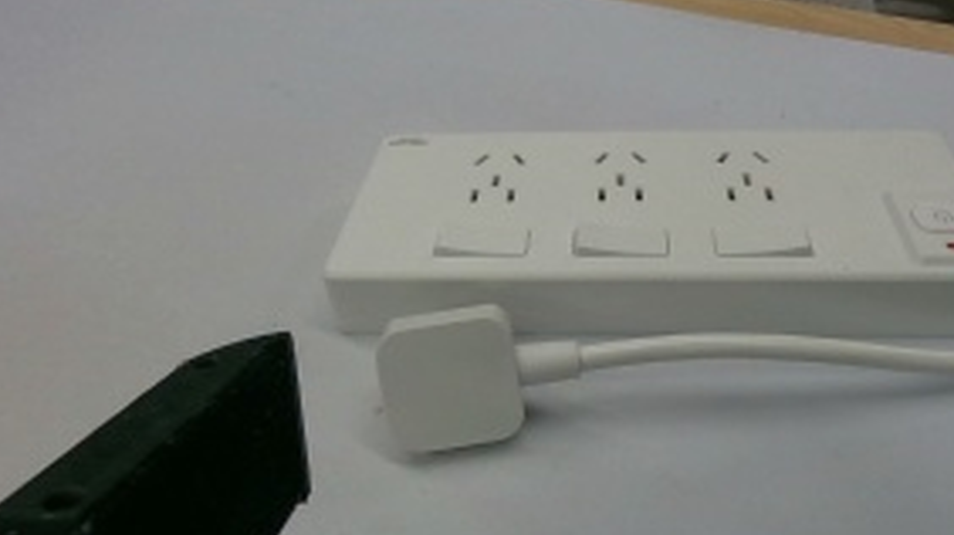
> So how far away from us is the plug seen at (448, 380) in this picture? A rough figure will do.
That's 19 centimeters.
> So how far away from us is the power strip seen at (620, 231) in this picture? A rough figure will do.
That's 23 centimeters.
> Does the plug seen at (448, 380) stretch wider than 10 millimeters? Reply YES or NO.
YES.
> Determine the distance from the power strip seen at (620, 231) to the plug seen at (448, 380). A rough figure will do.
roughly 8 centimeters
